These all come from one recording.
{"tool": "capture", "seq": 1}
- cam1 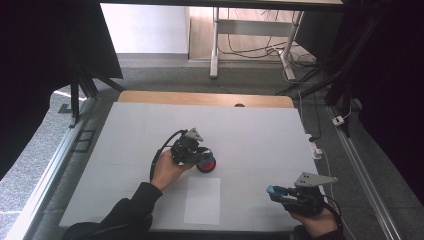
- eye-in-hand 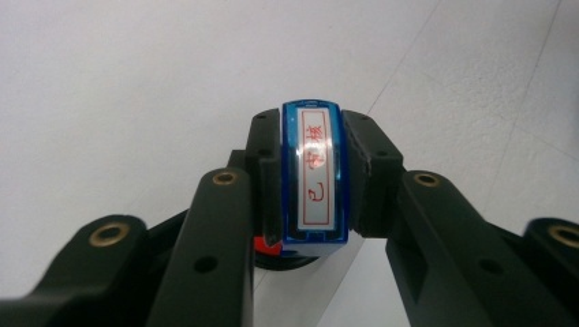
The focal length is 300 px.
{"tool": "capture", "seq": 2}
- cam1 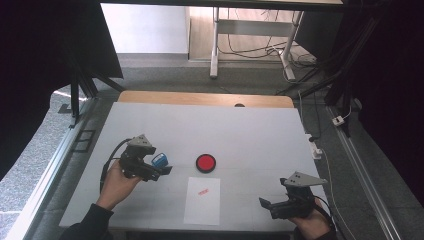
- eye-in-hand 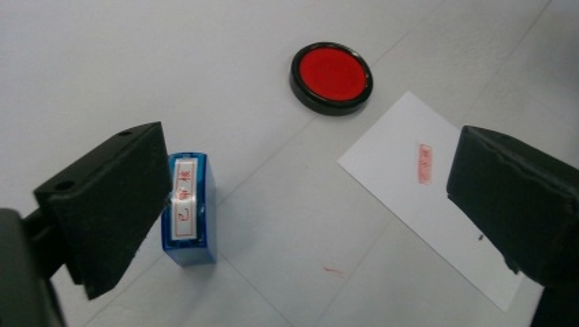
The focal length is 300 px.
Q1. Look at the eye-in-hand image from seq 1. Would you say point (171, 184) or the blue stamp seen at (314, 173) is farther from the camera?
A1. point (171, 184)

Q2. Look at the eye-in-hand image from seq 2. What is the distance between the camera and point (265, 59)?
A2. 9.9 inches

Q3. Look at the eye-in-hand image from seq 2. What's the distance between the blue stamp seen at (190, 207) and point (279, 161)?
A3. 3.4 inches

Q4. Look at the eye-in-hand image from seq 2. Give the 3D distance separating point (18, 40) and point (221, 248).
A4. 8.6 inches

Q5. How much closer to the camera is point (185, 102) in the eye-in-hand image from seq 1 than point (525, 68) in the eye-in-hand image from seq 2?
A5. 4.6 inches

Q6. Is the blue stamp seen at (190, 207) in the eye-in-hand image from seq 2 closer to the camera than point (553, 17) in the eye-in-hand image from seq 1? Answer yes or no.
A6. yes

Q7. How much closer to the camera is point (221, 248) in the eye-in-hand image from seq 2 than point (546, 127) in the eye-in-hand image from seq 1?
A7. 1.3 inches

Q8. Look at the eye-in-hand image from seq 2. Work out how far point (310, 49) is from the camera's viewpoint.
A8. 9.7 inches

